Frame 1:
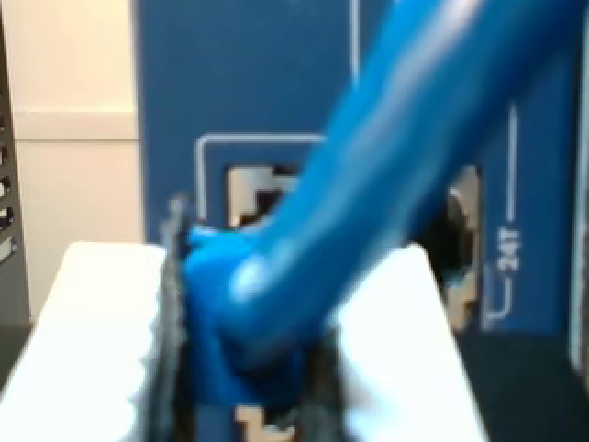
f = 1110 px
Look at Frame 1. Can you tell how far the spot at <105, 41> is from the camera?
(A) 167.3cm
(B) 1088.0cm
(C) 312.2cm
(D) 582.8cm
(C)

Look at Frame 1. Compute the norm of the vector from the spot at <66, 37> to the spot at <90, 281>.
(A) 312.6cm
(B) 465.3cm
(A)

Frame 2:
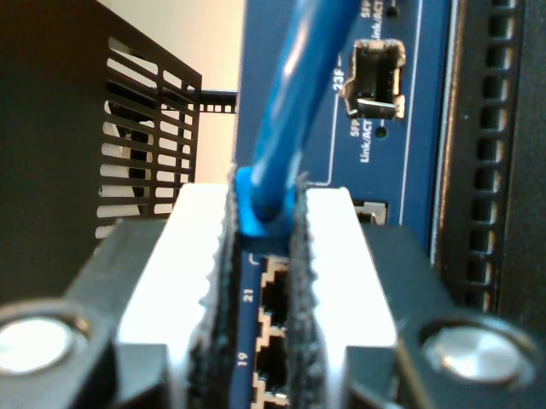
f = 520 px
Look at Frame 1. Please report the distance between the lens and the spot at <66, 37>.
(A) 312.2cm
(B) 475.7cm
(A)

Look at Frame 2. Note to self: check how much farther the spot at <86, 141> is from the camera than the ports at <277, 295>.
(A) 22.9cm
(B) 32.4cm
(A)

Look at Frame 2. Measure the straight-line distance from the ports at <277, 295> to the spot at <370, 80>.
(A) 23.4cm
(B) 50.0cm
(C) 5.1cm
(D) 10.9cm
(C)

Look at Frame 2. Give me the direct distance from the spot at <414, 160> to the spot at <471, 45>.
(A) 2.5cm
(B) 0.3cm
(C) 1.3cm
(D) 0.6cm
(A)

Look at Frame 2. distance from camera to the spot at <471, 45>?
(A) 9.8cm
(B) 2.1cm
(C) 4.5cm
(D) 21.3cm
(A)

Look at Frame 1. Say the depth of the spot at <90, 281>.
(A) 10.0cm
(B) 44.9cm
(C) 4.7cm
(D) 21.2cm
(A)

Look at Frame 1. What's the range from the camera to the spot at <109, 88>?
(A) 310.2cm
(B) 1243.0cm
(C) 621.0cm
(A)

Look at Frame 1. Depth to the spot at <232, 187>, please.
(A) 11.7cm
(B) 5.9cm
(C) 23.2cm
(A)

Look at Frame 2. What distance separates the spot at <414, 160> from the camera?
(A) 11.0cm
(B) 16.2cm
(A)

